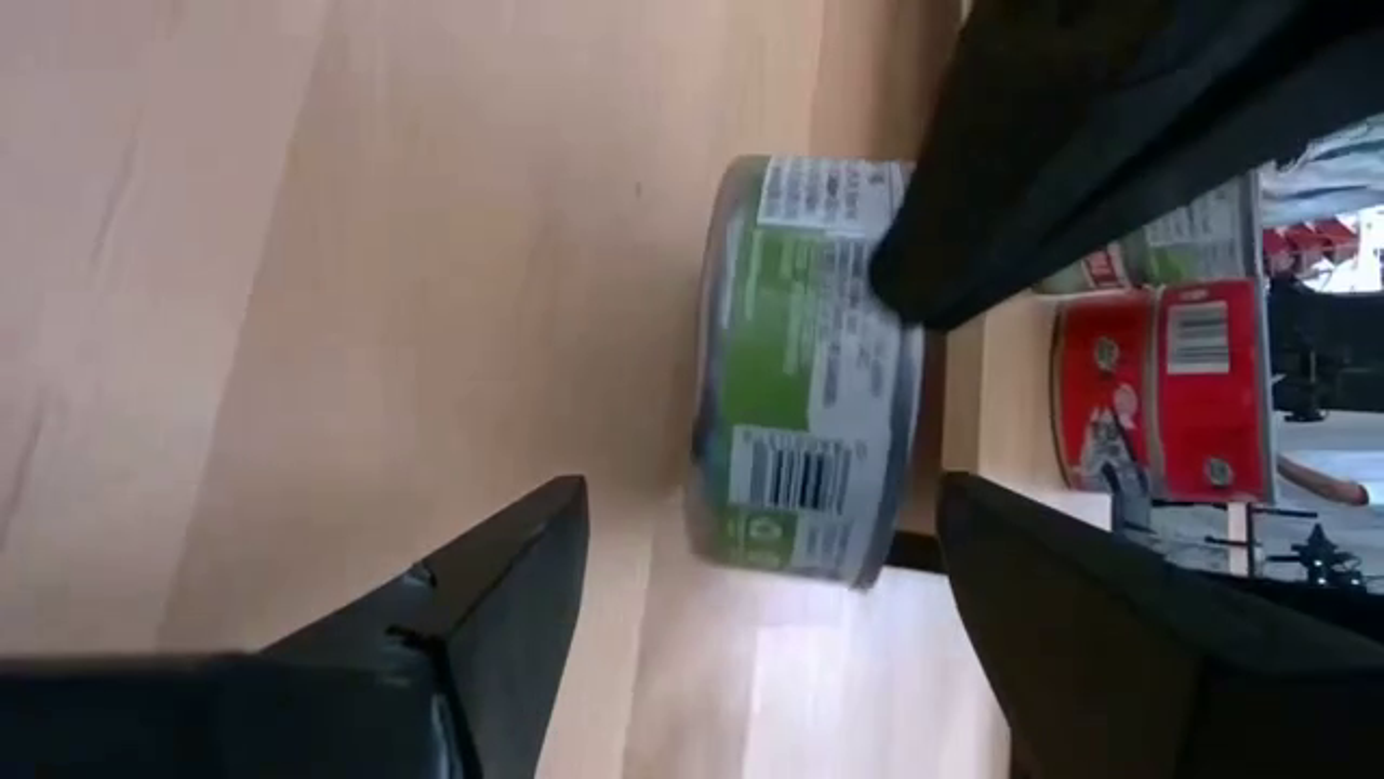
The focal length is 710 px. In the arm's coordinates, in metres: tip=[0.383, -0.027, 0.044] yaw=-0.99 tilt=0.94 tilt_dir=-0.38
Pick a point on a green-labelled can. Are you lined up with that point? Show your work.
Green-labelled can: at (805, 368)
Going straight down, the gripper lands at: (543, 497)
Error right in the image ~ 0.007 m
Error up in the image ~ 0.022 m
Image right, in the arm's axes = (cos(yaw), sin(yaw)) = (cos(-0.99), sin(-0.99)) = (0.549, -0.836)
Image up, in the arm's axes = (-sin(yaw), cos(yaw)) = (0.836, 0.549)
Move = error right * image right + error up * image up = 0.007 * (0.549, -0.836) + 0.022 * (0.836, 0.549) = (0.022, 0.006) m
Goal = tip + move = (0.383, -0.027) + (0.022, 0.006) = (0.405, -0.021) m
Length of the move = sqrt(0.022**2 + 0.006**2) = 0.023 m
Lined up (within 0.02 m)? 0.023 >= 0.02, so no
